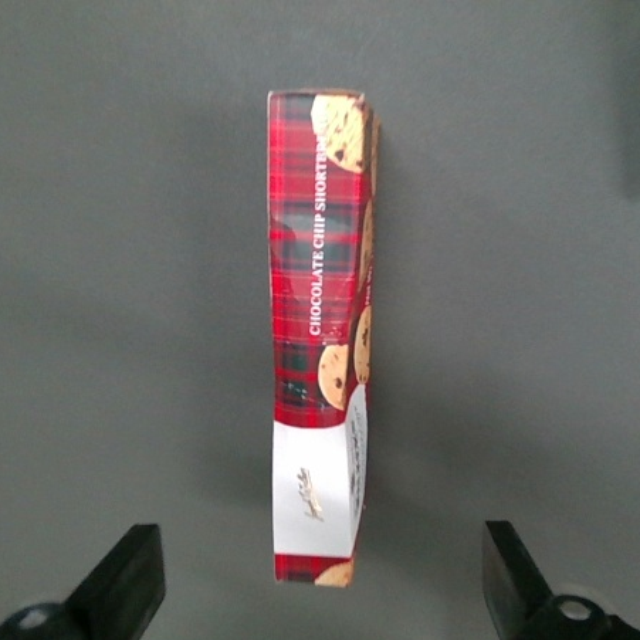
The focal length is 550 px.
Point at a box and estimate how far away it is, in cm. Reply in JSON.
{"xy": [324, 131], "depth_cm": 23.2}
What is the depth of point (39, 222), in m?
0.33
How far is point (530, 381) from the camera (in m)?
0.34
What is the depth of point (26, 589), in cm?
39.5
